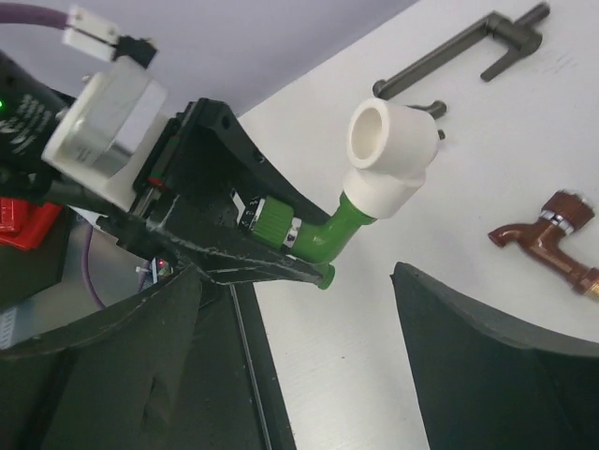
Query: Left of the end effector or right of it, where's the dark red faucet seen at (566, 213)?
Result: Right
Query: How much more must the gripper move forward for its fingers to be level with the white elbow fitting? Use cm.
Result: 5.1 cm
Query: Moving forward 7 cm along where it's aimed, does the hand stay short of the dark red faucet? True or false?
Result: True
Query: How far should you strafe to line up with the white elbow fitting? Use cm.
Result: Right 4.1 cm
